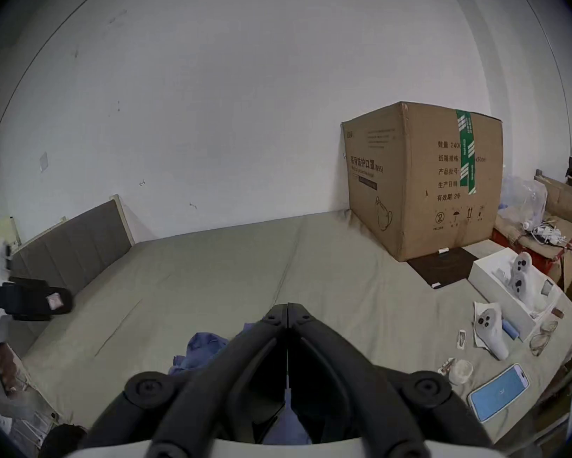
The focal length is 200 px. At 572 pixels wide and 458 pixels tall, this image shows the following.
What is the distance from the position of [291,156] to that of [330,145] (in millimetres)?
221

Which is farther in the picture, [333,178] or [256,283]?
[333,178]

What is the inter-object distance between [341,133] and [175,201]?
105.0 cm

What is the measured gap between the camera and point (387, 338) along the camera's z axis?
35.1cm

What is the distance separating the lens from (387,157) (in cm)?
56.8

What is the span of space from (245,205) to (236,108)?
55.1 cm

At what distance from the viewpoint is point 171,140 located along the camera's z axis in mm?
963

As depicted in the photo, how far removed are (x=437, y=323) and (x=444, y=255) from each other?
0.32 metres

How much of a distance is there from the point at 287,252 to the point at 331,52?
3.545 ft

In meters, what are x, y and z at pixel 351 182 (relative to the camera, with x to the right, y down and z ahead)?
(0.356, -0.249, 1.023)

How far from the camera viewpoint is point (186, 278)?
693 mm

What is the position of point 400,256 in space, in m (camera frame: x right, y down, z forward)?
(0.380, 0.093, 0.590)

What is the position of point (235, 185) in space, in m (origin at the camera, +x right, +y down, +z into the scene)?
(-0.286, -0.244, 1.084)

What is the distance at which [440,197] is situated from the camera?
50.2 cm

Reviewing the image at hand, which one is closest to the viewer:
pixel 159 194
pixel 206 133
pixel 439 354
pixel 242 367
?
pixel 242 367

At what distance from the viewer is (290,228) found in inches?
39.15

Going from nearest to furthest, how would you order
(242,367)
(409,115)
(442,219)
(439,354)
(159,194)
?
(242,367), (439,354), (409,115), (442,219), (159,194)

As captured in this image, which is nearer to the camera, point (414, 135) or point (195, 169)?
point (414, 135)

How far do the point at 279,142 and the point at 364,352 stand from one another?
993 mm

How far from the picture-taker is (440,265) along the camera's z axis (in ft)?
1.68

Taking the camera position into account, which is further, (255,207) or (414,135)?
(255,207)

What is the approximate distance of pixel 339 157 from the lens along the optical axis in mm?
1037

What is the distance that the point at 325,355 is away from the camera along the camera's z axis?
65 millimetres
